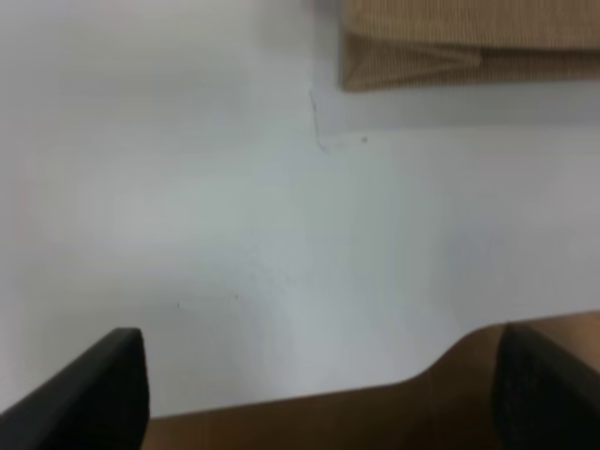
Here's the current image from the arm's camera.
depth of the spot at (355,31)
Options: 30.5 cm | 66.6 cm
30.5 cm
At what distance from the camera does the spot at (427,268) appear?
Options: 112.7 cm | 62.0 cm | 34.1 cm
34.1 cm
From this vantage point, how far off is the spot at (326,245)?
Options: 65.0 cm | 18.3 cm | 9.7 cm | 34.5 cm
34.5 cm
